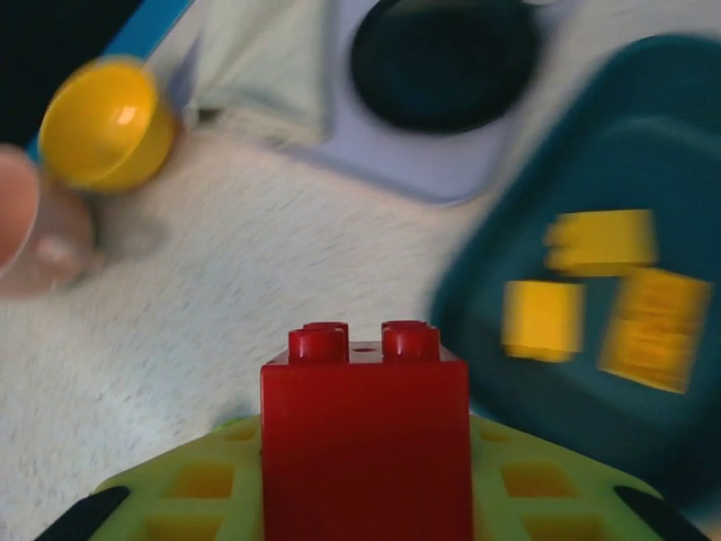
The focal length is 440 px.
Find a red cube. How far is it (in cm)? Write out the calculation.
Pixel: (366, 438)
Opposite edges: (263, 433), (469, 430)
Span in the image = √((469 - 263)² + (433 - 430)²) = 206 px
Real span ≈ 2.9 cm
Depth = focal length × real span / span in the image = 440 × 2.9 / 206 = 6.2 cm
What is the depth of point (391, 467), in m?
0.06
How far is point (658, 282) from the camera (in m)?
0.25
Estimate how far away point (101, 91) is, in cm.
37.8
